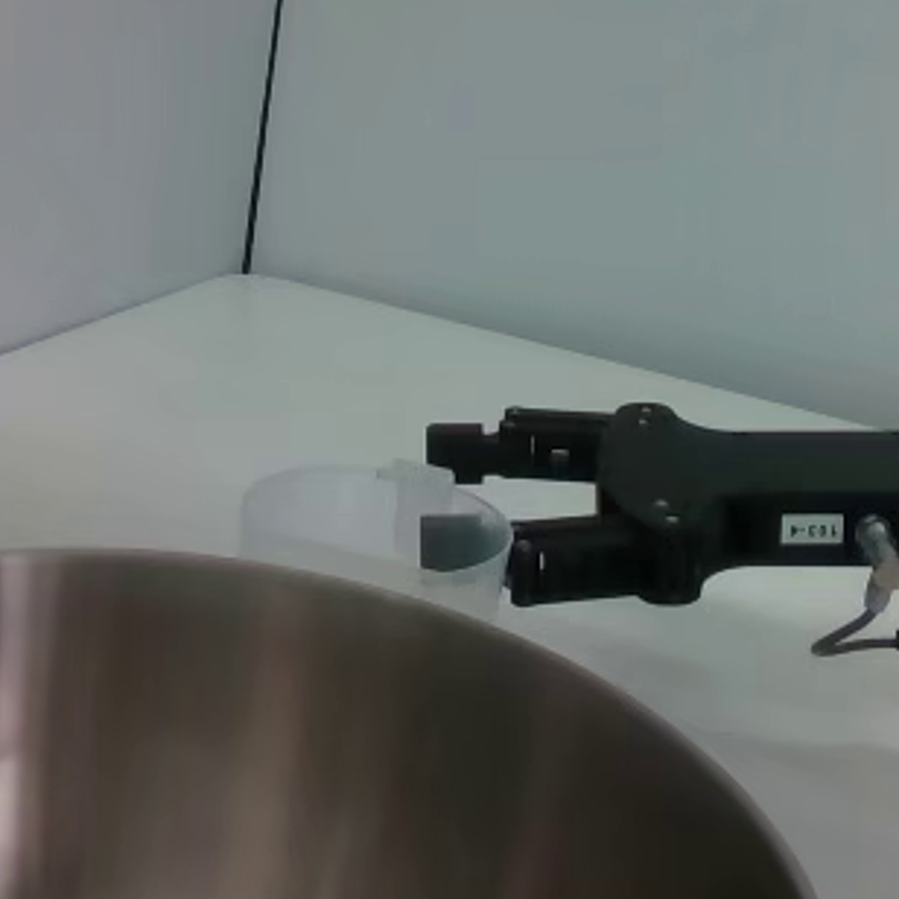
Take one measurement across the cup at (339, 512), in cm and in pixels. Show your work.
True size ≈ 7.2 cm
Edge pixels: (248, 490), (506, 554)
Size in the image = √((506 - 248)² + (554 - 490)²) = 266 px
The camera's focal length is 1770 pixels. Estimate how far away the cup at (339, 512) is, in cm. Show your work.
Distance from the camera = focal length × true size / size in the image = 1770 × 7.2 / 266 = 47.9 cm
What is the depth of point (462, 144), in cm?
94.0
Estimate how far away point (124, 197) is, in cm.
84.4
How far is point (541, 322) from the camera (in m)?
0.947
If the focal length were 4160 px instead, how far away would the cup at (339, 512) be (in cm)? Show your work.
Distance from the camera = focal length × true size / size in the image = 4160 × 7.2 / 266 = 112.6 cm
